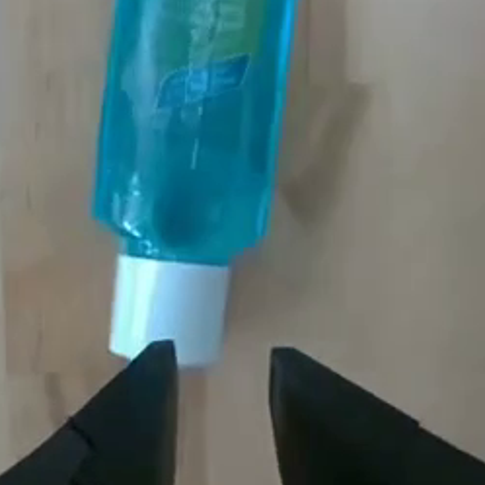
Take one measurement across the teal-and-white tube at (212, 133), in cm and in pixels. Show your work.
Real size: about 3.6 cm
Opposite edges: (105, 120), (277, 141)
Size in the image = sqrt((277 - 105)^2 + (141 - 120)^2) = 173 px
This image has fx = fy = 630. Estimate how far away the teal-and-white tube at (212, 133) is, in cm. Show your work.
Depth = focal length * real size / size in the image = 630 * 3.6 / 173 = 13.1 cm
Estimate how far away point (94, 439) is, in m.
0.072
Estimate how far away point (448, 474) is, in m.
0.064
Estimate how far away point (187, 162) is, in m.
0.124
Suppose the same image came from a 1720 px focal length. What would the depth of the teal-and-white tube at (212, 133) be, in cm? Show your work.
Depth = focal length * real size / size in the image = 1720 * 3.6 / 173 = 35.8 cm
